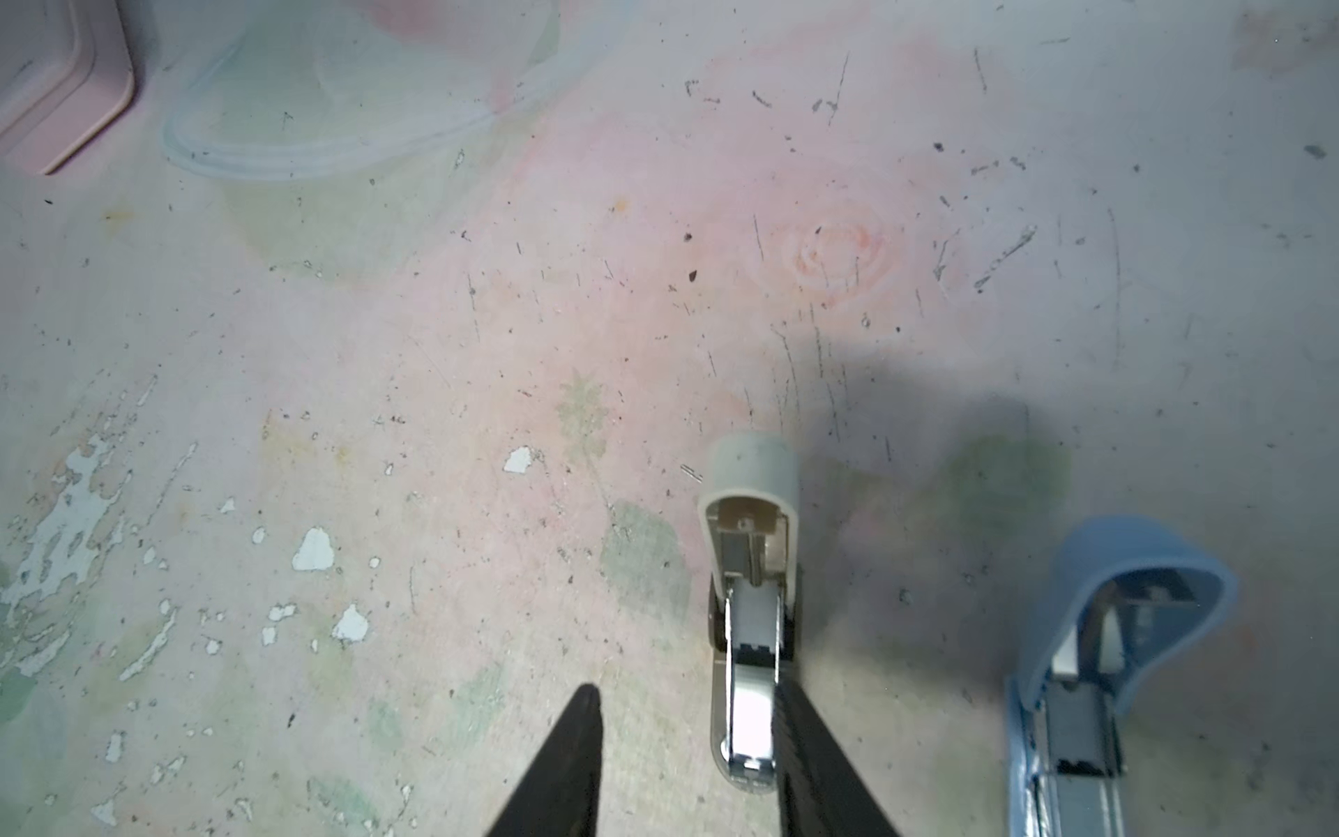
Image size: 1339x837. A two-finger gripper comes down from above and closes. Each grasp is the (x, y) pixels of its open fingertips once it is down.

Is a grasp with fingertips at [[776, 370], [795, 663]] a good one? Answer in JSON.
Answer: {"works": true}

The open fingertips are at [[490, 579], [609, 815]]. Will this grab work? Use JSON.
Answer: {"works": false, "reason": "misses"}

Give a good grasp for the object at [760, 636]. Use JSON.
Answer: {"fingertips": [[674, 402], [849, 642]]}

